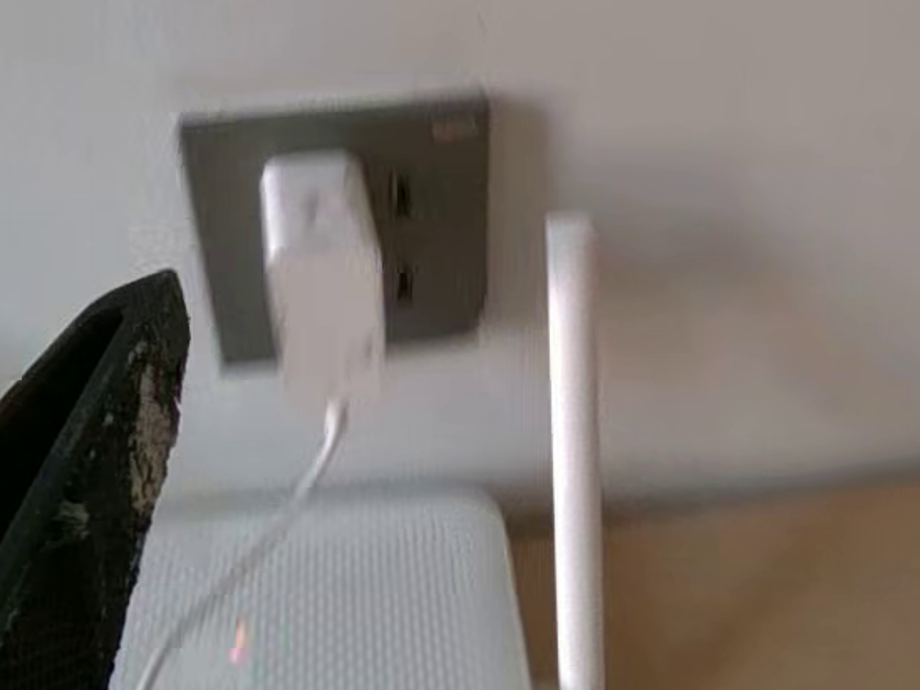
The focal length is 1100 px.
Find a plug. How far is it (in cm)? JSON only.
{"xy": [314, 203], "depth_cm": 28.4}
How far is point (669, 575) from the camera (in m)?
0.413
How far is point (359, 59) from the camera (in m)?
0.286
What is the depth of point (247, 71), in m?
0.281
